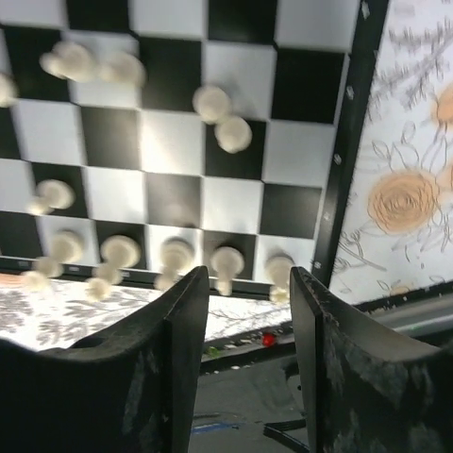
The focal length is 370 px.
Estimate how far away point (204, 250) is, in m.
0.215
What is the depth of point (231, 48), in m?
0.164
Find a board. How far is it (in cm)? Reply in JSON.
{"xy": [147, 170], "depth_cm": 19.3}
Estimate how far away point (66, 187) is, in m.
0.198
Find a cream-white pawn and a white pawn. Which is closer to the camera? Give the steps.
Cream-white pawn: at (226, 260), depth ~ 21.0 cm
White pawn: at (233, 132), depth ~ 17.0 cm
Comparison: 17.0 < 21.0
Answer: white pawn
